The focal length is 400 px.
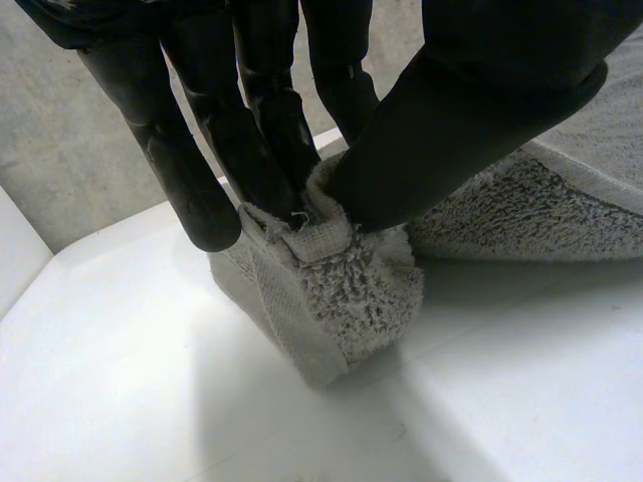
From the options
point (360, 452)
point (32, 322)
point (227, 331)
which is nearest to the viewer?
point (360, 452)

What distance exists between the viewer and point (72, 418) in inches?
8.81

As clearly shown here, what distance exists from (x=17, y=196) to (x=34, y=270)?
126mm

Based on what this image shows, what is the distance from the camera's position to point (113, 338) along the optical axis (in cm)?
29.0

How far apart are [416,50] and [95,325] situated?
64.1 cm

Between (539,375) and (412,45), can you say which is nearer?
(539,375)

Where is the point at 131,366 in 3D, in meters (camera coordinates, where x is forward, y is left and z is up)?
(0.249, 0.122, -0.077)

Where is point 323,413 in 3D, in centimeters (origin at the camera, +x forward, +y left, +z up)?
(16.2, 0.0, -7.0)

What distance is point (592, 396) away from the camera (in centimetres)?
13.2

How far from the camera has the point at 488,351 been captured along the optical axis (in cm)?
16.3

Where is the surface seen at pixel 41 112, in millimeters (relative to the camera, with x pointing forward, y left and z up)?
(547, 393, 184)

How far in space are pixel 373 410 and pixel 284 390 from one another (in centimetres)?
4.5

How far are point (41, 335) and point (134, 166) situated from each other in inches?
13.25

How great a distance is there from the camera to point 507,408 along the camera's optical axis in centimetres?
13.9

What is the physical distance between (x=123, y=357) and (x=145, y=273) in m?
0.146

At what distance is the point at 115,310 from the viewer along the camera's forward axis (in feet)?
1.099

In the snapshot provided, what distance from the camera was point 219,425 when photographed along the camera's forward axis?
178 millimetres

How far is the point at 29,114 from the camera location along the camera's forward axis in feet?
1.786

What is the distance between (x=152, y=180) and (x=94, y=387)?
444 millimetres

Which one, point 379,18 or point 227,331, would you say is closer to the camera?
point 227,331

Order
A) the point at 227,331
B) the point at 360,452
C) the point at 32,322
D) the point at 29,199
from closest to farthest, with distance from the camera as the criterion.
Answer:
the point at 360,452, the point at 227,331, the point at 32,322, the point at 29,199

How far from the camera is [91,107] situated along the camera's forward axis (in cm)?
56.4

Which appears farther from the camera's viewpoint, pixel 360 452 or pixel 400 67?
pixel 400 67
